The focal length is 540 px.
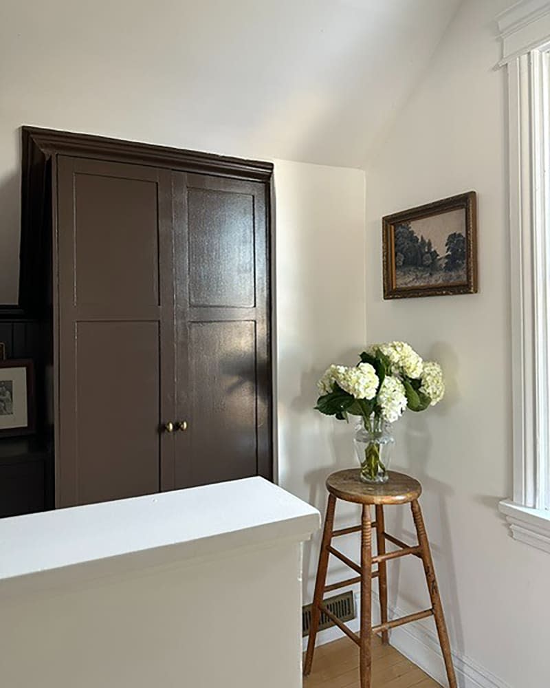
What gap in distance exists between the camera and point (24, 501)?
197 cm

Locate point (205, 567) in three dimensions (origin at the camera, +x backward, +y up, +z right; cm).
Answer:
(-65, -27, -8)

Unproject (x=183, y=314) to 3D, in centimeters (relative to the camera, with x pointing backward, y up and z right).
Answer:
(-195, 11, -33)

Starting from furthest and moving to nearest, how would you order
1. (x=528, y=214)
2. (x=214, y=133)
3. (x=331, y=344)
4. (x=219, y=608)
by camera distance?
1. (x=331, y=344)
2. (x=214, y=133)
3. (x=528, y=214)
4. (x=219, y=608)

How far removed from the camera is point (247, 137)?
2096 mm

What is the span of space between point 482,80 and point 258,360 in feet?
4.15

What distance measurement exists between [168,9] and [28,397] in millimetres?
1602

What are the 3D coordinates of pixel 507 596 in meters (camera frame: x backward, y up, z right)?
(-1.81, -0.84, 0.78)

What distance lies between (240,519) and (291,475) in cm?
166

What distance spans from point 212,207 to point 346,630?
1590 millimetres

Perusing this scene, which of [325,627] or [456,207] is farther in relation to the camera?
[325,627]

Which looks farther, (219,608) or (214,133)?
(214,133)

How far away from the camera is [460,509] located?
1.99m

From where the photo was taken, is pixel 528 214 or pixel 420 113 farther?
pixel 420 113

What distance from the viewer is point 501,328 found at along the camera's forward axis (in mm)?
1801

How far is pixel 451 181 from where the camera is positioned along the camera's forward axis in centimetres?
198

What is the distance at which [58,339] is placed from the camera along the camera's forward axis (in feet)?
5.62

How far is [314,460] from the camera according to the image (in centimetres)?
236

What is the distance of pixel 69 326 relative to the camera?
1.73 metres

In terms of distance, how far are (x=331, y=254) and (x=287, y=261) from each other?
0.77 ft

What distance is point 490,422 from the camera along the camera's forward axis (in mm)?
1855

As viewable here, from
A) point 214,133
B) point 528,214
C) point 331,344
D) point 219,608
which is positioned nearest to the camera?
point 219,608

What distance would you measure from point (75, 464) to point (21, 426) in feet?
2.35
